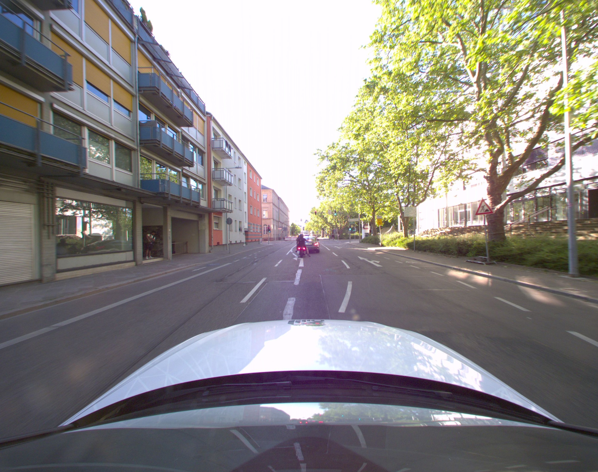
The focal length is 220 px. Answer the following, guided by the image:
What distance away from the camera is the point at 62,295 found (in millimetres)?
6156

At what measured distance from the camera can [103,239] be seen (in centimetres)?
1148

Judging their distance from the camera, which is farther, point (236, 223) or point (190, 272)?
point (236, 223)

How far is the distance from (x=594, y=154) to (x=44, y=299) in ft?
103

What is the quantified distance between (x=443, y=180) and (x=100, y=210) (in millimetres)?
18561

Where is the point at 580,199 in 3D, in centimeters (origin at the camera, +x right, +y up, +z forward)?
(2199, 273, 1777)

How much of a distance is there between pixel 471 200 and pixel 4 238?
1525 inches

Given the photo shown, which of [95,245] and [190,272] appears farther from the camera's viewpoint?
[95,245]

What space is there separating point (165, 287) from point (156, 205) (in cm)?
803

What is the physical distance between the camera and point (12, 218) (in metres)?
6.78

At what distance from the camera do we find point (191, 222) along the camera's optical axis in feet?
64.2

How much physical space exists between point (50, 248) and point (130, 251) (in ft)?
11.6

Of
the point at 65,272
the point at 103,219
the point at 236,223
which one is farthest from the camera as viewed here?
the point at 236,223

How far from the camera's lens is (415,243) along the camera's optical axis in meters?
18.4

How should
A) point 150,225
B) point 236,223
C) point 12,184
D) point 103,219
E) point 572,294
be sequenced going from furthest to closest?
point 236,223, point 150,225, point 103,219, point 12,184, point 572,294

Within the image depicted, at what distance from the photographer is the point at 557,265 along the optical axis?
25.6 ft

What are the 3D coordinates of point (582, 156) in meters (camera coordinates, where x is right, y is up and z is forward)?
(21.68, 5.96, 17.35)

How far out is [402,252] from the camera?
17.8m

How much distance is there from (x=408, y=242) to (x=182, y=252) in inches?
775

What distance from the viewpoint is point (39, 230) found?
24.4ft

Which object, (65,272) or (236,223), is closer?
(65,272)

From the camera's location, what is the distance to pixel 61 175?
292 inches

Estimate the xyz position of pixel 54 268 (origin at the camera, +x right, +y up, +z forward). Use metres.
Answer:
(-8.65, -1.17, 7.79)
